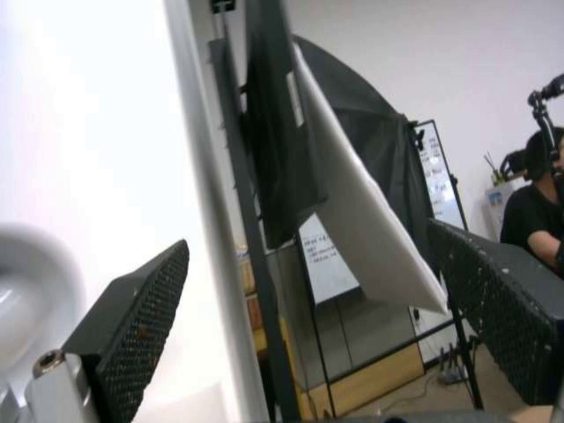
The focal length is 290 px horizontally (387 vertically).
I'd like the distance from the camera to the point at (327,39). [centimeters] Use a full sentence. Answer: The distance between the lens and the point at (327,39) is 268.2 cm.
Please report the distance between the lens and the point at (399,273). [centimeters] Use a full sentence. Answer: The estimated depth of the point at (399,273) from the camera is 80.6 cm.
What distance separates the point at (165,225) from the point at (133,243)? [centimeters] Use a full sentence. Answer: The 3D distance between the point at (165,225) and the point at (133,243) comes to 6.2 cm.
Camera distance of the point at (194,278)? [centimeters] Use a full sentence. Answer: In this image, the depth of the point at (194,278) is roughly 53.8 cm.
